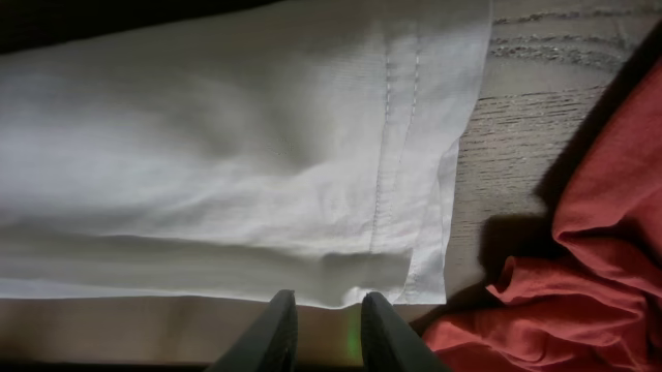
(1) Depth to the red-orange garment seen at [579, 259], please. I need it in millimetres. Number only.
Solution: 137
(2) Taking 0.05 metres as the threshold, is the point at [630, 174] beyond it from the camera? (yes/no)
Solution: Yes.
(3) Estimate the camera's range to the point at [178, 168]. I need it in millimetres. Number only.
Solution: 117
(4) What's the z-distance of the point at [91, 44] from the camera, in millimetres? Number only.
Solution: 95
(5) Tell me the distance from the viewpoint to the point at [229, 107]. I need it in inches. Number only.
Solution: 4.0
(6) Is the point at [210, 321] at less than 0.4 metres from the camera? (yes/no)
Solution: Yes.
